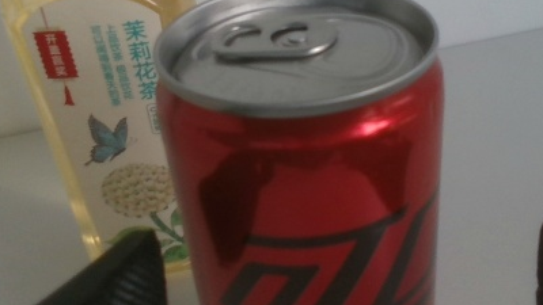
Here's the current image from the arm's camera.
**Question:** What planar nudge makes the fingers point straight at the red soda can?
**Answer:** left 1.2 cm / up 2.6 cm

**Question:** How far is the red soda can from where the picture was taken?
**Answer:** approximately 13.9 cm

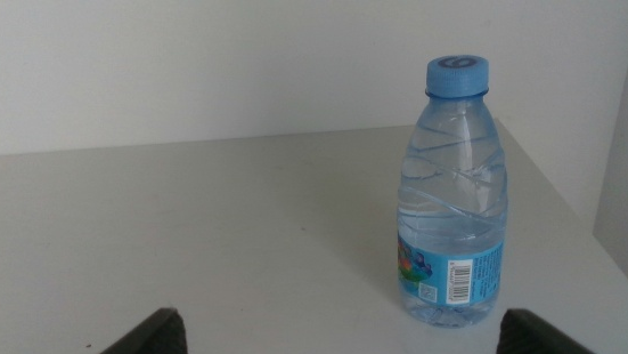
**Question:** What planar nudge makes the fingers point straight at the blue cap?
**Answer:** right 6.5 cm / up 4.3 cm

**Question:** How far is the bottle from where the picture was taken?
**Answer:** approximately 29.5 cm

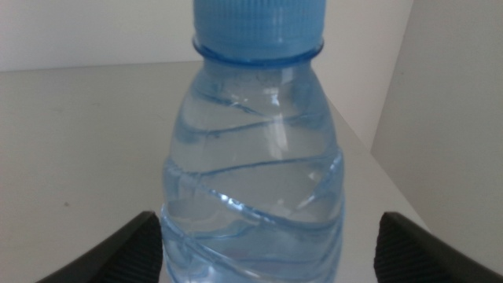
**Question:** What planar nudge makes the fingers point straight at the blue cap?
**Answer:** left 1.1 cm / up 4.8 cm

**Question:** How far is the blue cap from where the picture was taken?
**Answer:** approximately 42.0 cm

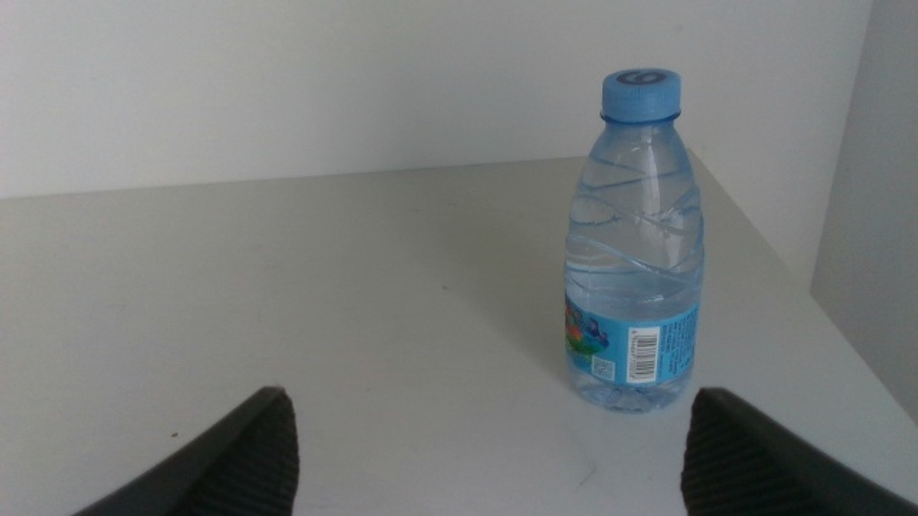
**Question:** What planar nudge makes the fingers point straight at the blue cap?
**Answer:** right 6.7 cm / up 4.3 cm

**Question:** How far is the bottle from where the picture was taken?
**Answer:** approximately 29.2 cm

